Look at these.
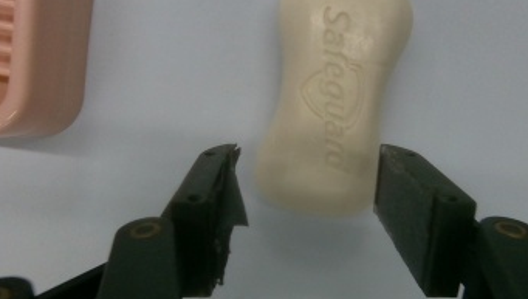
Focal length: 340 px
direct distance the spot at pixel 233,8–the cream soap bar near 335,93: 5.7 cm
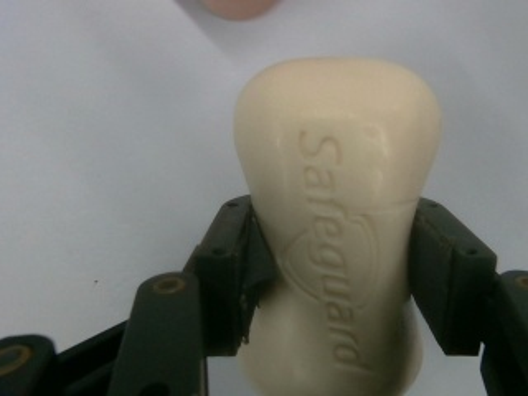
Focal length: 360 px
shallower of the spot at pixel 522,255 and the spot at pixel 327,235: the spot at pixel 327,235
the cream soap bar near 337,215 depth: 8.0 cm
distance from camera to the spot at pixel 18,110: 15.6 cm
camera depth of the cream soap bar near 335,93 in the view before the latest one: 12.6 cm
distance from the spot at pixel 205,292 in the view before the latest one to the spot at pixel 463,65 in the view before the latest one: 13.8 cm
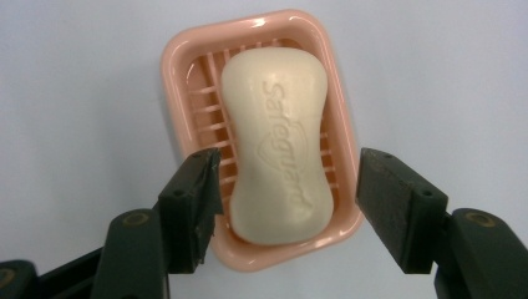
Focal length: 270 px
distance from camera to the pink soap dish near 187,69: 13.9 cm
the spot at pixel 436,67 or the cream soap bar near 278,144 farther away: the spot at pixel 436,67
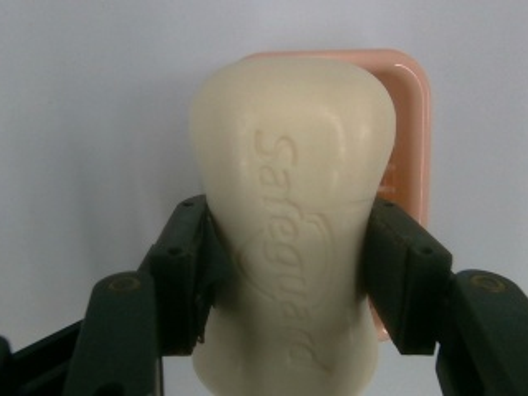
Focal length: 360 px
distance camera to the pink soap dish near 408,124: 15.6 cm
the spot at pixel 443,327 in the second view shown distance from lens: 7.3 cm
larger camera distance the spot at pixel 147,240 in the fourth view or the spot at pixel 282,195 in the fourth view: the spot at pixel 147,240 in the fourth view
